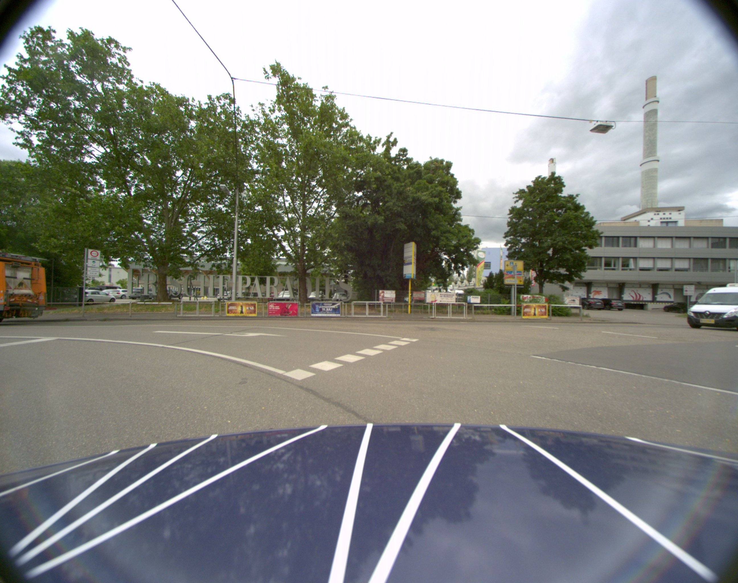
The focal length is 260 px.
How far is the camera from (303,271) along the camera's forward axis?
21.5 meters

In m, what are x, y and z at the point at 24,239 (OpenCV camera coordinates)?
(-28.85, -4.59, 21.64)

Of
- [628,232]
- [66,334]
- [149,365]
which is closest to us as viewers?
[149,365]

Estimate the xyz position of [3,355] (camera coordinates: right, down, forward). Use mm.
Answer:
(-9121, 1509, 6450)

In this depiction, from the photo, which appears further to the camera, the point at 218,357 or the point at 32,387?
the point at 218,357

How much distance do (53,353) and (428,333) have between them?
11.2 meters

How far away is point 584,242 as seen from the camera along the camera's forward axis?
2123 centimetres

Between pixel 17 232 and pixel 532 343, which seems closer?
pixel 532 343

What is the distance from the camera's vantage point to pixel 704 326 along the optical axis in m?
14.4

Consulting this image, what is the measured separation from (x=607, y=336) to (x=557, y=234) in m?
11.7

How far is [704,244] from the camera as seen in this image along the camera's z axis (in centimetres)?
3847

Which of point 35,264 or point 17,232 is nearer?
point 35,264

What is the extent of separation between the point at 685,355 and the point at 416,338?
7470 mm

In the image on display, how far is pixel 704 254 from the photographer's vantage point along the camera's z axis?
3809 cm

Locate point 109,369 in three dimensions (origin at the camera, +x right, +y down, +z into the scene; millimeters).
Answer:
(-5386, 1554, 5343)

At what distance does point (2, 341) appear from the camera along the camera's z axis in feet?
26.6

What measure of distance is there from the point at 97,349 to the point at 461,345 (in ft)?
33.9

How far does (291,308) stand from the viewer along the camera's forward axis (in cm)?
1621

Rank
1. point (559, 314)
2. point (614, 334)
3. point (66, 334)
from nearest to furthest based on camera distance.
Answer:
point (66, 334) < point (614, 334) < point (559, 314)

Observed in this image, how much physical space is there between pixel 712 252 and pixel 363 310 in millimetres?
54935

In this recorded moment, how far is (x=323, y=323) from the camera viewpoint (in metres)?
14.2

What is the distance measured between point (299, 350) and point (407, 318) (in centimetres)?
1014

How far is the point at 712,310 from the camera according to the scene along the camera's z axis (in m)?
14.1
